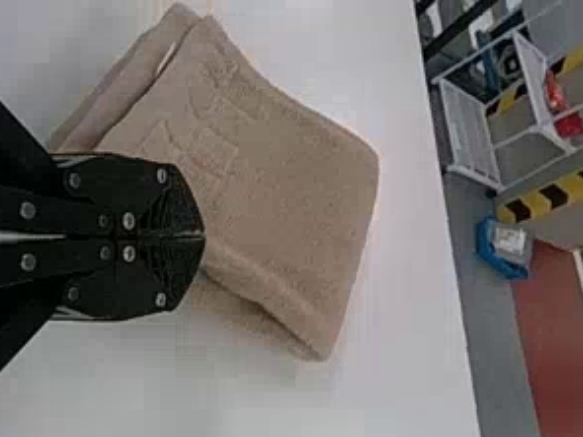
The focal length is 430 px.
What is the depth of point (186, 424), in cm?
23.9
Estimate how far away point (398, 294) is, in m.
0.39
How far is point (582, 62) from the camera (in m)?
2.08
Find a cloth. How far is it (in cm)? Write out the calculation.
Position in the image: (182, 109)
Opposite edges: (104, 81), (351, 283)
Size in the image = √((351 − 104)² + (283 − 81)²) = 319 px
Actual size ≈ 20.0 cm
Distance from the camera = focal length × actual size ÷ size in the image = 430 × 20.0 ÷ 319 = 27.0 cm
